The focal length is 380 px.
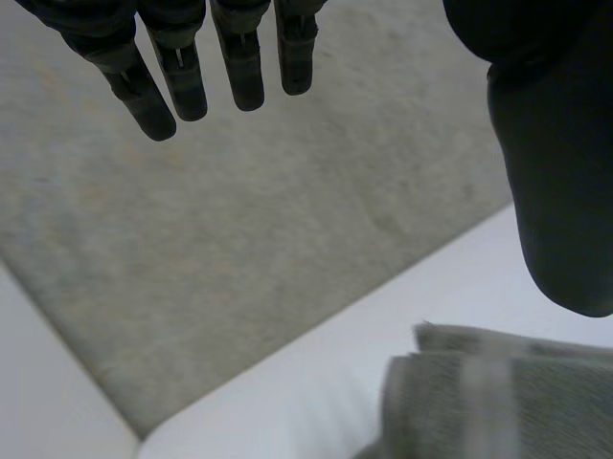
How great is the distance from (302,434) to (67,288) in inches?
18.16

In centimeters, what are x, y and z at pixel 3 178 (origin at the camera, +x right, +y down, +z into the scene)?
(-48.3, -8.7, 59.2)

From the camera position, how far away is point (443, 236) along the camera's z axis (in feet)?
2.45

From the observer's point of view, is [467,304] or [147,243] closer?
[467,304]

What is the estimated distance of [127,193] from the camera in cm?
62.7

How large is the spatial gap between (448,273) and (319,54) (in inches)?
17.45

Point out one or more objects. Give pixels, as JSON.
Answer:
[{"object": "towel", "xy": [489, 403]}]

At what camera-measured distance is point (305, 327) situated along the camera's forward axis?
714mm

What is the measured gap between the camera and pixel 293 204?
2.235ft

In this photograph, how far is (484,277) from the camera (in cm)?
58.2

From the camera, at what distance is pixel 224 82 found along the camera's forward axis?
63.3 centimetres

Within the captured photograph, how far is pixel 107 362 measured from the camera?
65.7 centimetres

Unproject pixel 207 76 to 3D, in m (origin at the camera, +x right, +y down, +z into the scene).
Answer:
(-0.167, -0.261, 0.626)

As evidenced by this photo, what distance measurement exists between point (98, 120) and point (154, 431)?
54.8 centimetres

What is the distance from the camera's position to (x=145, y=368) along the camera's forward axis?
2.195 feet

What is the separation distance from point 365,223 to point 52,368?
22.29 inches

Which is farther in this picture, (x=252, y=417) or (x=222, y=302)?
(x=222, y=302)
